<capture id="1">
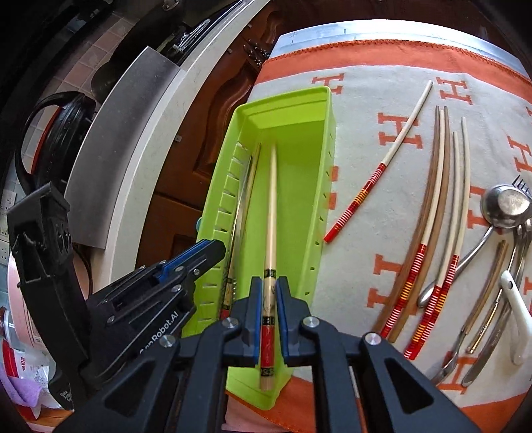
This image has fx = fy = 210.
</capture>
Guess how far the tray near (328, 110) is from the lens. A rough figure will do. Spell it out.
Fifteen centimetres.
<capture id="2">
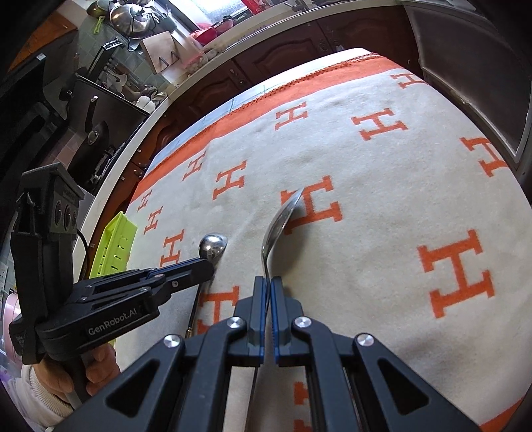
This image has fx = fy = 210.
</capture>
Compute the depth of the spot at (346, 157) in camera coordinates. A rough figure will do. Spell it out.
Sixteen centimetres.
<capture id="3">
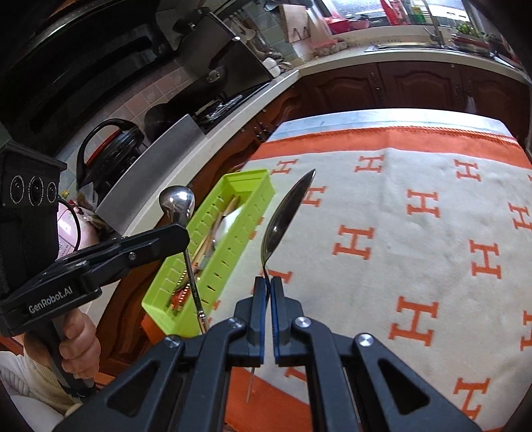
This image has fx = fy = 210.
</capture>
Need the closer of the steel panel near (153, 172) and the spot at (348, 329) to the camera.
The spot at (348, 329).
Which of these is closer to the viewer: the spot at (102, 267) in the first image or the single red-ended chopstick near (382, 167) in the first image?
The single red-ended chopstick near (382, 167) in the first image.
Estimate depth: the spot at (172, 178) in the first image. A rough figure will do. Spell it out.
Twenty-nine centimetres.
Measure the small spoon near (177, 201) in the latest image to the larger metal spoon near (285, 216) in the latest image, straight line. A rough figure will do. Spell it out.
Eight centimetres.
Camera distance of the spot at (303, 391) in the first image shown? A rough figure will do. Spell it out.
Fifteen centimetres.
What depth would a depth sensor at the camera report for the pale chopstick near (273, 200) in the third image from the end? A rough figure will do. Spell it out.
Fifteen centimetres.
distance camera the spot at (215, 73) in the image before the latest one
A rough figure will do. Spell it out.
Sixty-four centimetres.
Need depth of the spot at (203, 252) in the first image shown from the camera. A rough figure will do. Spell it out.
Fifteen centimetres.
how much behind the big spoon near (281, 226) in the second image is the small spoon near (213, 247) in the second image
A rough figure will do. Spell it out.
Four centimetres.
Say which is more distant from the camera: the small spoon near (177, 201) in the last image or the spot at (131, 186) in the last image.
The spot at (131, 186) in the last image.
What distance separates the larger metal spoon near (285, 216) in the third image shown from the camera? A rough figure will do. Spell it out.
Fourteen centimetres.
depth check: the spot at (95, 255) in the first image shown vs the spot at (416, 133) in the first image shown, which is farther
The spot at (95, 255) in the first image shown.
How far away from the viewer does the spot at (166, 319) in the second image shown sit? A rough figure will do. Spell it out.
Eighteen centimetres.
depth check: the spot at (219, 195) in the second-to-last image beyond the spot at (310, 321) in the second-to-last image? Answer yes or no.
Yes.
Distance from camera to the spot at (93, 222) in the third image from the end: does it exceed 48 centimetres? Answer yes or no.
No.
